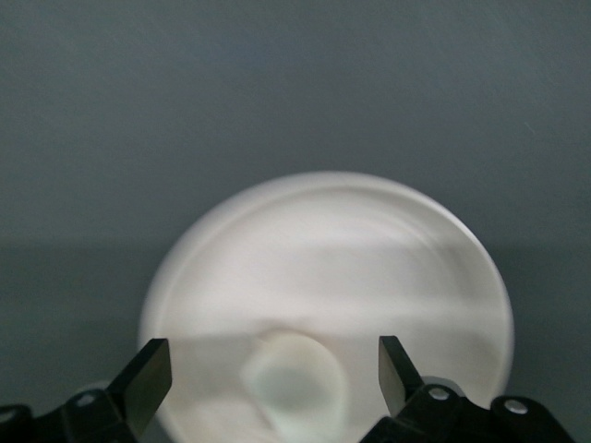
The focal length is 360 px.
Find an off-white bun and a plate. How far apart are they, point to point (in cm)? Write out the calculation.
Off-white bun: pixel (294, 384), depth ~ 22.1 cm
Plate: pixel (369, 249), depth ~ 20.8 cm
Offset across the image ~ 9.5 cm
Depth offset = 22.1 - 20.8 = 1.3 cm
Distance = sqrt(offset across the image**2 + depth offset**2) = sqrt(9.5**2 + 1.3**2) = 9.6 cm
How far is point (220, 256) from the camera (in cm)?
20.2
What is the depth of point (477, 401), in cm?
23.0
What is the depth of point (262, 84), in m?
0.188
